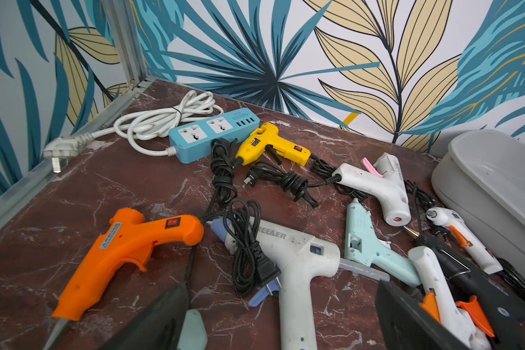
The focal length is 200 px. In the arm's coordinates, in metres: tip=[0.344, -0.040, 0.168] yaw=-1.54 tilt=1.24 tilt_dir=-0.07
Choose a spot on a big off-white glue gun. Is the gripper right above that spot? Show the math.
Big off-white glue gun: at (306, 256)
Going straight down, the gripper lands at: (238, 337)
Offset right in the image ≈ 0.065 m
Offset up in the image ≈ 0.070 m
Image right, in the arm's axes = (cos(yaw), sin(yaw)) = (cos(-1.54), sin(-1.54)) = (0.031, -1.000)
Image up, in the arm's axes = (-sin(yaw), cos(yaw)) = (1.000, 0.031)
Move = offset right × image right + offset up × image up = 0.065 × (0.031, -1.000) + 0.070 × (1.000, 0.031) = (0.072, -0.063) m
New position = tip + move = (0.344, -0.040) + (0.072, -0.063) = (0.416, -0.103) m
Distance to move = √(0.072² + (-0.063)²) = 0.096 m
Lined up (within 0.02 m)? 0.096 ≥ 0.02, so no
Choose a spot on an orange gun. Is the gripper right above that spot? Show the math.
Orange gun: at (128, 243)
Going straight down, the gripper lands at: (238, 337)
Offset right in the image ≈ -0.127 m
Offset up in the image ≈ 0.068 m
Image right, in the arm's axes = (cos(yaw), sin(yaw)) = (cos(-1.54), sin(-1.54)) = (0.031, -1.000)
Image up, in the arm's axes = (-sin(yaw), cos(yaw)) = (1.000, 0.031)
Move = offset right × image right + offset up × image up = -0.127 × (0.031, -1.000) + 0.068 × (1.000, 0.031) = (0.064, 0.129) m
New position = tip + move = (0.344, -0.040) + (0.064, 0.129) = (0.408, 0.089) m
Distance to move = √(0.064² + 0.129²) = 0.144 m
Lined up (within 0.02 m)? 0.144 ≥ 0.02, so no
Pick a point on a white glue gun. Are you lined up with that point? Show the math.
White glue gun: at (444, 218)
Going straight down, the gripper lands at: (238, 337)
Offset right in the image ≈ 0.321 m
Offset up in the image ≈ 0.155 m
Image right, in the arm's axes = (cos(yaw), sin(yaw)) = (cos(-1.54), sin(-1.54)) = (0.031, -1.000)
Image up, in the arm's axes = (-sin(yaw), cos(yaw)) = (1.000, 0.031)
Move = offset right × image right + offset up × image up = 0.321 × (0.031, -1.000) + 0.155 × (1.000, 0.031) = (0.165, -0.316) m
New position = tip + move = (0.344, -0.040) + (0.165, -0.316) = (0.509, -0.356) m
Distance to move = √(0.165² + (-0.316)²) = 0.356 m
Lined up (within 0.02 m)? 0.356 ≥ 0.02, so no
